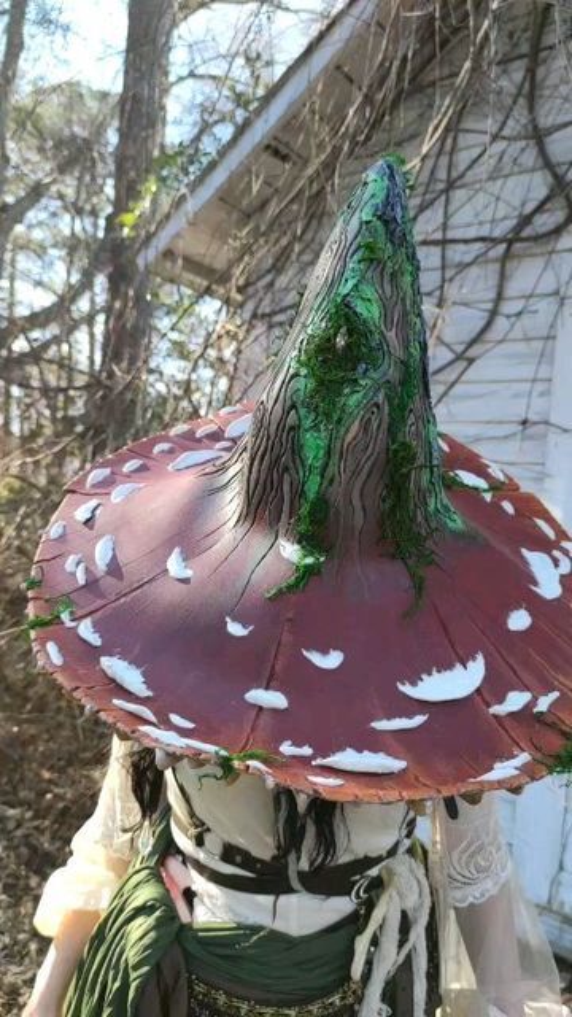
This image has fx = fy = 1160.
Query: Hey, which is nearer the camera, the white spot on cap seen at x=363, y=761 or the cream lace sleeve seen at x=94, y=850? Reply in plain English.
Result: The white spot on cap, by the look of it.
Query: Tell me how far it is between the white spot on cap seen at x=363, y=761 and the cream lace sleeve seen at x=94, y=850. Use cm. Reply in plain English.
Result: The distance is about 53.2 cm.
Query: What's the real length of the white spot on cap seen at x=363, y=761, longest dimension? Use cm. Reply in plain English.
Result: About 7.2 cm.
